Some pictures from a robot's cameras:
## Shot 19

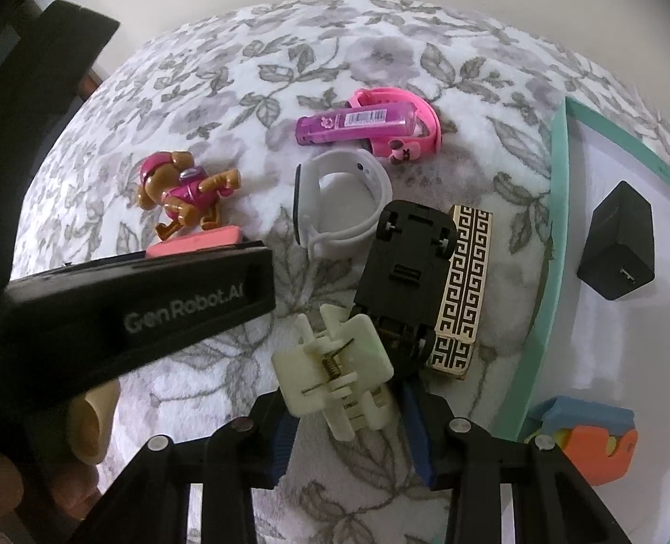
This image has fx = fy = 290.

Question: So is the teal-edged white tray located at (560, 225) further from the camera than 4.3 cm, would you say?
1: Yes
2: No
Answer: 1

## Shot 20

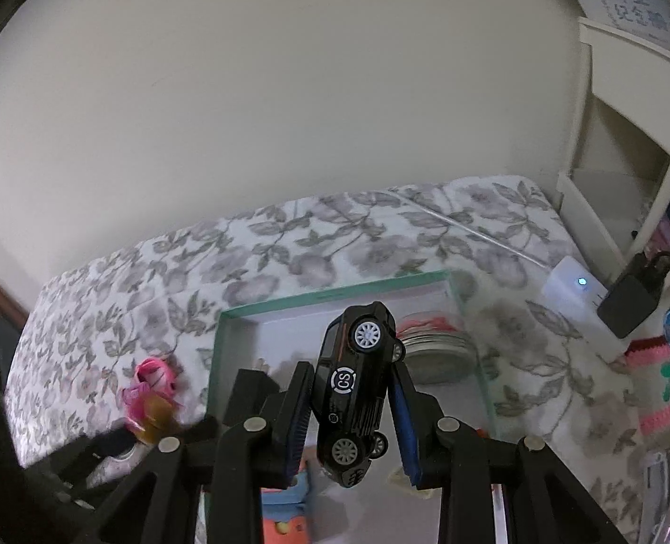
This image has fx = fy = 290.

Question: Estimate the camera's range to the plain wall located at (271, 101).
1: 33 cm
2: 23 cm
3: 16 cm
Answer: 1

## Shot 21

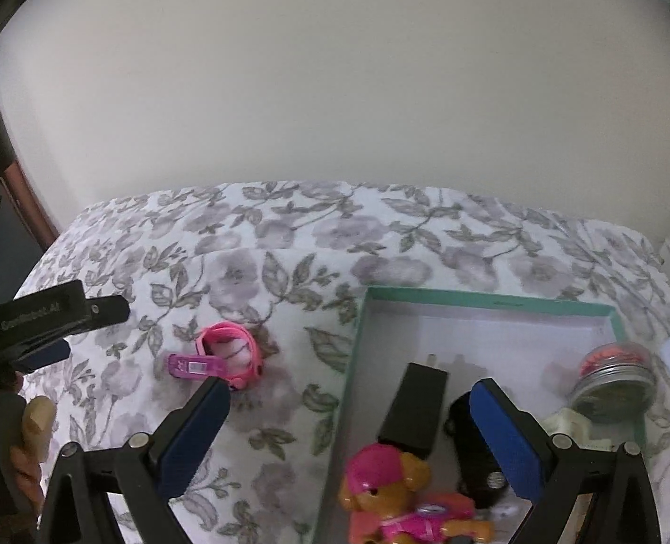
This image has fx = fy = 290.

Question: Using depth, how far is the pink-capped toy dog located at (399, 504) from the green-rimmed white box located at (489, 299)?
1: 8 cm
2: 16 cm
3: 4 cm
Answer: 2

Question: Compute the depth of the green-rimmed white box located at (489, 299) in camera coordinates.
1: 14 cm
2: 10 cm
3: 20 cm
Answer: 3

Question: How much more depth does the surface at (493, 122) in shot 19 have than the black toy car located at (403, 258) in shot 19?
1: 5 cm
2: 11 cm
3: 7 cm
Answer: 1

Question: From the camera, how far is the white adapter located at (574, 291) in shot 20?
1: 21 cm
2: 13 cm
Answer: 1

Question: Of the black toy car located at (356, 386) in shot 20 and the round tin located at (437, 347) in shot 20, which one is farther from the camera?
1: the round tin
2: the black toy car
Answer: 1

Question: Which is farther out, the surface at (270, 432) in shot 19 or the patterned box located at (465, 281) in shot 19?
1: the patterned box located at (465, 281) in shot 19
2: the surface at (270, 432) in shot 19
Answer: 1

